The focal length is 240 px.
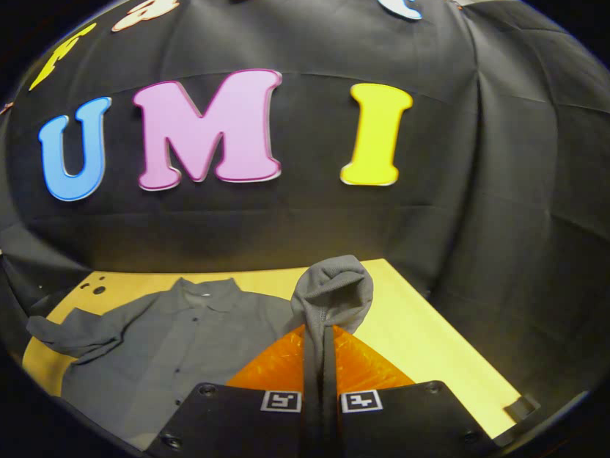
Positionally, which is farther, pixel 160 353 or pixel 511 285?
pixel 511 285

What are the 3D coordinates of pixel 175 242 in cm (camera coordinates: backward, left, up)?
(-59.4, 36.6, -4.4)

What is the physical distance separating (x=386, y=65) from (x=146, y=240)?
2.794ft

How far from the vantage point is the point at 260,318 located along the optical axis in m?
0.480

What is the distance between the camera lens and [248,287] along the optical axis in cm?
61.3

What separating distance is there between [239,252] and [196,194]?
223 millimetres

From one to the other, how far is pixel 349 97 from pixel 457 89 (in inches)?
15.07

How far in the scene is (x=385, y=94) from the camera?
473 millimetres

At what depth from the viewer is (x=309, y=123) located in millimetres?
487

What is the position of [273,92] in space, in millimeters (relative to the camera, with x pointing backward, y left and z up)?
(-440, 72, 342)

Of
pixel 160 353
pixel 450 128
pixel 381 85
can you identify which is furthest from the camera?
pixel 450 128

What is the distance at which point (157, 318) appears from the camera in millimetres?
466

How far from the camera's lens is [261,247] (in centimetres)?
64.8

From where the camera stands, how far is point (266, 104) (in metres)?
0.448

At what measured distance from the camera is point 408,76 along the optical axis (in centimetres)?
45.7

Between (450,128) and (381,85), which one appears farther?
(450,128)

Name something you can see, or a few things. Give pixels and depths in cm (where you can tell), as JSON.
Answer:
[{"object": "dark bracket", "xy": [522, 406]}, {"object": "table", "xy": [422, 331], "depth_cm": 39.5}]

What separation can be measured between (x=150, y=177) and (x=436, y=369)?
29.97 inches
